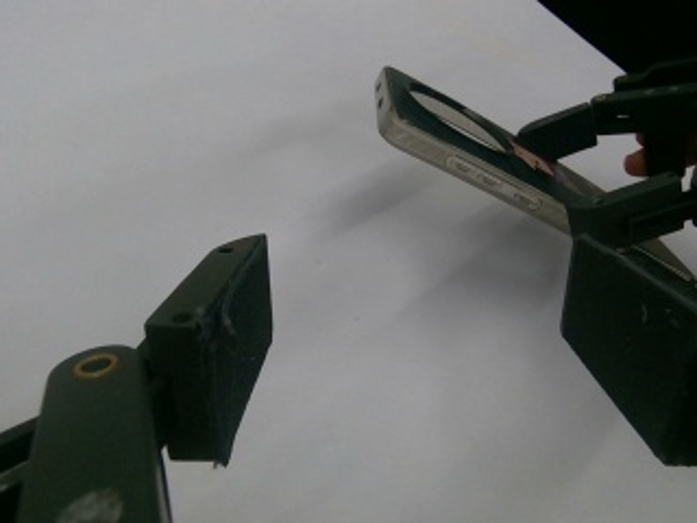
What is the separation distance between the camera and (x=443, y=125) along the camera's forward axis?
191 mm

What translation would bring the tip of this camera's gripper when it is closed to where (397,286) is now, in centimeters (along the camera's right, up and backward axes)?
(1.0, -1.1, -12.7)

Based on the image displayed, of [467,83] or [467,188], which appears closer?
[467,188]

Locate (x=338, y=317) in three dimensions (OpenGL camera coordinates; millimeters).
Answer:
(-4, -26, -220)

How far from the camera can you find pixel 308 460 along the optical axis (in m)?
0.183

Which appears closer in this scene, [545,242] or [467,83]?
[545,242]

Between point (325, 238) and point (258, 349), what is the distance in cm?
14.9

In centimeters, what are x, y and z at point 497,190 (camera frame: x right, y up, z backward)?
(5.8, 2.8, -18.1)

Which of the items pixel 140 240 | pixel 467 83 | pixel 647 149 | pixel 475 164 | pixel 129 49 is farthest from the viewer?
pixel 467 83

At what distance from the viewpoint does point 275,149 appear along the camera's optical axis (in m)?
0.263

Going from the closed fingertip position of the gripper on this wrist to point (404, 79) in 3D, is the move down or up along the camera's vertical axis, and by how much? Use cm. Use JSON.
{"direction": "up", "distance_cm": 8.6}

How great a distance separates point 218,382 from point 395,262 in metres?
0.176

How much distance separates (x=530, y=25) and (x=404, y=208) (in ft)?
0.960

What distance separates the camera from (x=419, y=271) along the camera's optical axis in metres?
0.247

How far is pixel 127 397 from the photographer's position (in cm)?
6.3

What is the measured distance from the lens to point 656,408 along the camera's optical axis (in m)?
0.074

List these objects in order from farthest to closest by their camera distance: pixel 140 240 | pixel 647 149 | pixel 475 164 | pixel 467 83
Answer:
1. pixel 467 83
2. pixel 647 149
3. pixel 140 240
4. pixel 475 164

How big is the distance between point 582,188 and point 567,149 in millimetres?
38

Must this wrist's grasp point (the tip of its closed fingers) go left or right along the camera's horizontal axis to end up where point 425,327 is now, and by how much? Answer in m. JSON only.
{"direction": "right", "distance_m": 0.023}

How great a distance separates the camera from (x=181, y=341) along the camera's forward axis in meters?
0.070

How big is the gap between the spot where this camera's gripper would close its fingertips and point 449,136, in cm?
9.1

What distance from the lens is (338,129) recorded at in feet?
0.938

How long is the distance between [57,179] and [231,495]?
157mm

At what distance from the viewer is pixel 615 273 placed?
0.277 feet

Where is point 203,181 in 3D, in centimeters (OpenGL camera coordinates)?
(-7.2, 4.0, -23.9)

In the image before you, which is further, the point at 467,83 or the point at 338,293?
the point at 467,83

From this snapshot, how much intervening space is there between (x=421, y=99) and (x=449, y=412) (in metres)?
0.140
